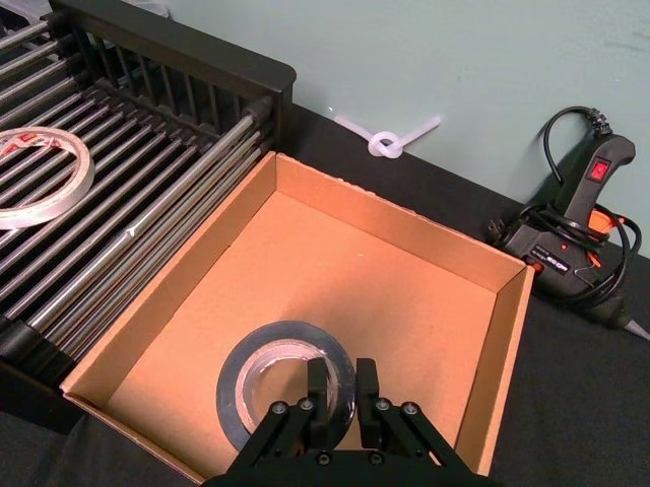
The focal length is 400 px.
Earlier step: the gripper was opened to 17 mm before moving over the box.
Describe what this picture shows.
A black gripper reaches over a roll of tape in an open cardboard box, with another roll on a rack of metal bars to the left and a black glue gun with a coiled cord to the right.
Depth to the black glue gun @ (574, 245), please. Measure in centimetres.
26.9 cm
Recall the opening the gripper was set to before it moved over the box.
17 mm
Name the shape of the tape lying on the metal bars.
A ring
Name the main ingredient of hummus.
Chickpeas
